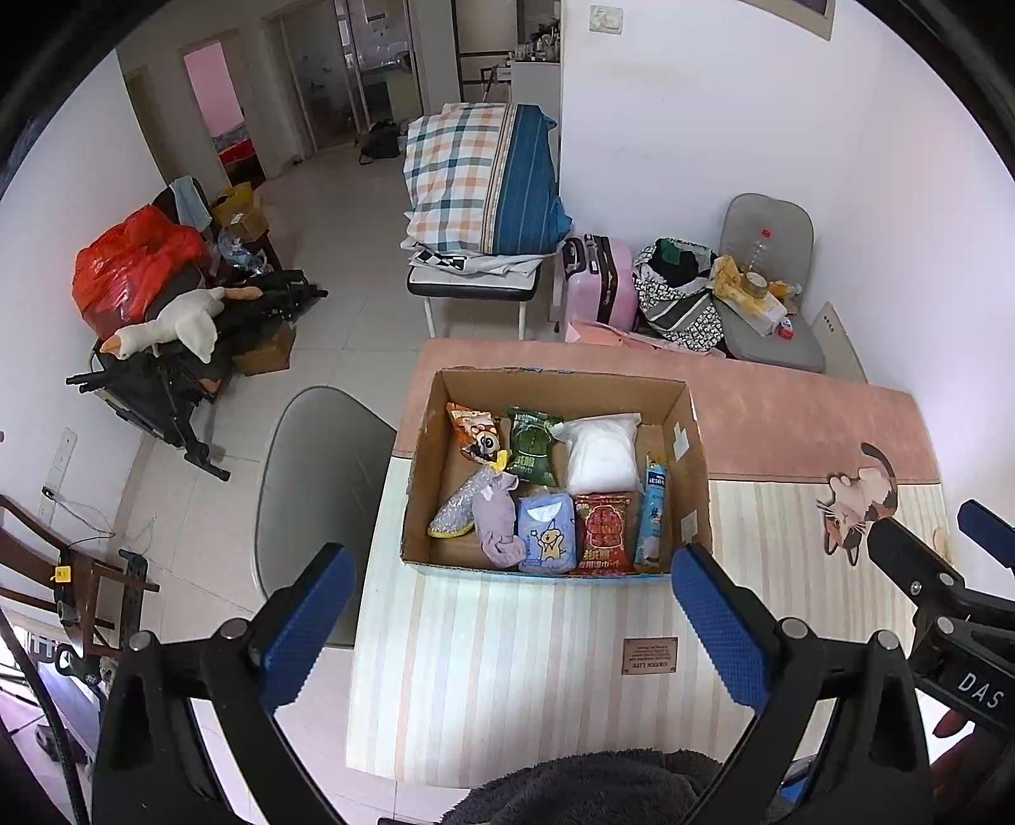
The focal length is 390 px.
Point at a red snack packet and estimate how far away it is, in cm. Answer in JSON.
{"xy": [604, 532], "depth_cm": 45.7}
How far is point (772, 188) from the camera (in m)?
0.898
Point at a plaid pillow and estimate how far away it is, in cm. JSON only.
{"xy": [481, 181], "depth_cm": 103.5}
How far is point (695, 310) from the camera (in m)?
1.135
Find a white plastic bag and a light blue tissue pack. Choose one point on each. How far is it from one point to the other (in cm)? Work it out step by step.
White plastic bag: at (602, 452), depth ≈ 49.1 cm
Light blue tissue pack: at (546, 532), depth ≈ 46.7 cm
Gap across the image ≈ 12.2 cm
Depth gap = 49.1 − 46.7 = 2.4 cm
Total distance = √(gap across the image² + depth gap²) = √(12.2² + 2.4²) = 12.4 cm
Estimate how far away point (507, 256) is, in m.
1.163
